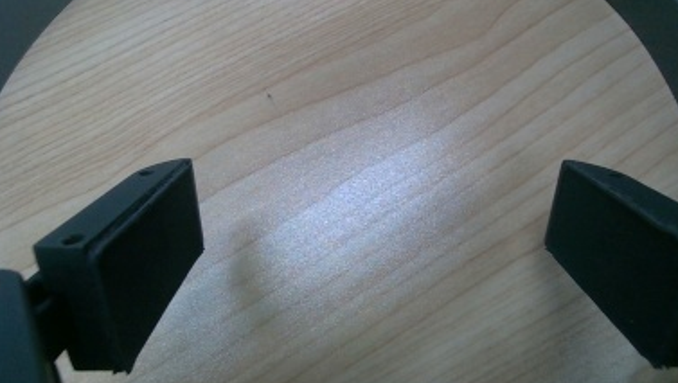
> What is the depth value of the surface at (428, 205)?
114 millimeters
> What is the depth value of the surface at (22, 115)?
133 millimeters
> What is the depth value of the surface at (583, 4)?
132 millimeters
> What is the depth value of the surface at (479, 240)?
110 millimeters
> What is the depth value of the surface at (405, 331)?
105 millimeters
